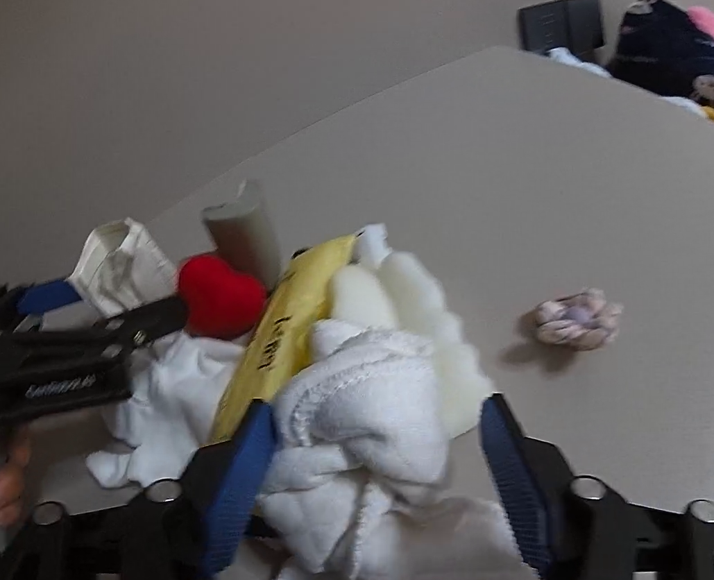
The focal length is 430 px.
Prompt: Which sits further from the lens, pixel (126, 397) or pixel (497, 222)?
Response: pixel (497, 222)

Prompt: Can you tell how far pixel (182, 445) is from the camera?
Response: 7.1 inches

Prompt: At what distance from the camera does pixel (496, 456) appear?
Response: 3.8 inches

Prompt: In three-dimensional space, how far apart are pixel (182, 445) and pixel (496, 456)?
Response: 5.8 inches

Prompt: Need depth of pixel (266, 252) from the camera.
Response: 8.8 inches

